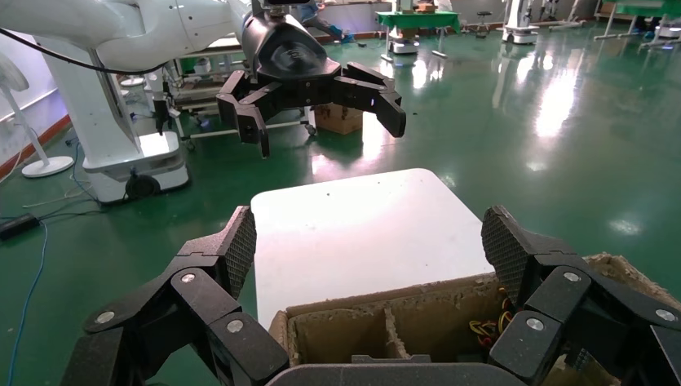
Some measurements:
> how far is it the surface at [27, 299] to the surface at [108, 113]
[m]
1.04 m
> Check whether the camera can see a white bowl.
nope
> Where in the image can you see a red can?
I don't see any red can in this image.
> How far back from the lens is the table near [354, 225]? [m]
0.88 m
